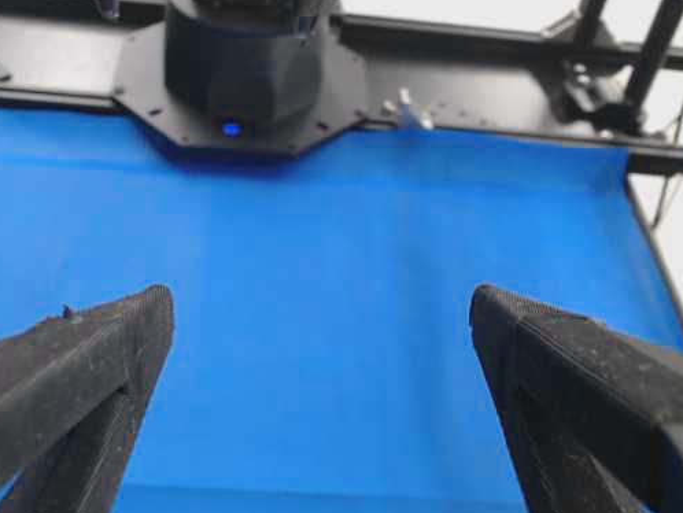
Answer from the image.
(1) Which of the spot at pixel (654, 113) and the spot at pixel (598, 250) is at the greater distance from the camera? Format: JSON
Solution: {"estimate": "spot at pixel (654, 113)"}
(2) Out of the spot at pixel (610, 284) and the spot at pixel (637, 59), which is closer in? Format: JSON
Solution: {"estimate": "spot at pixel (610, 284)"}
(3) How far away does the spot at pixel (664, 26) sit from the point where this was shot (mm)? Format: JSON
Solution: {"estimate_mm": 744}
(4) distance camera the spot at pixel (488, 54)
(in mm) Format: JSON
Solution: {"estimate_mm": 833}
(5) Depth reading at the spot at pixel (678, 52) (mm)? Format: JSON
Solution: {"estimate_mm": 862}
